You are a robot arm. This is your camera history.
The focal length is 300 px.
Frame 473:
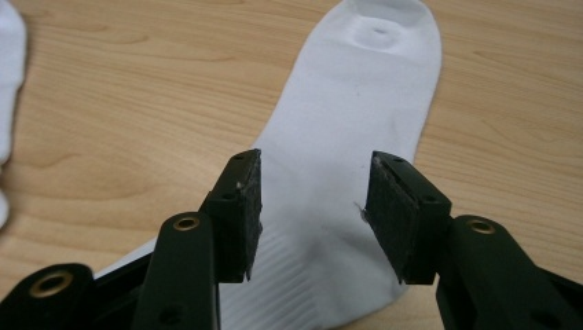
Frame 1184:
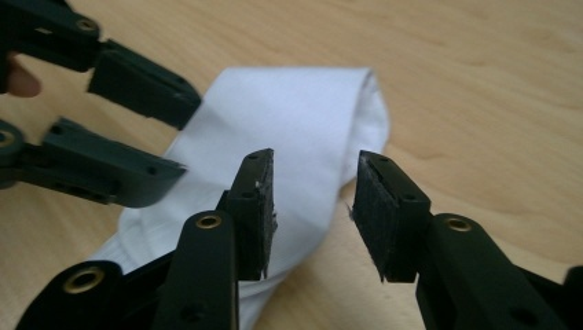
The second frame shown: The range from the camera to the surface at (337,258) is 5.6 inches.
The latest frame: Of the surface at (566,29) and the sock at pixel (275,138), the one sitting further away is the surface at (566,29).
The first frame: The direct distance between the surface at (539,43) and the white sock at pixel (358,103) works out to 5.8 inches.
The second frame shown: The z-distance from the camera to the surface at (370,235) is 3.5 inches.
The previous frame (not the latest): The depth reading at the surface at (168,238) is 2.5 inches.
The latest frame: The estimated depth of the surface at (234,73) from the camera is 6.8 inches.
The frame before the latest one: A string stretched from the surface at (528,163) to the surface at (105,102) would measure 9.5 inches.
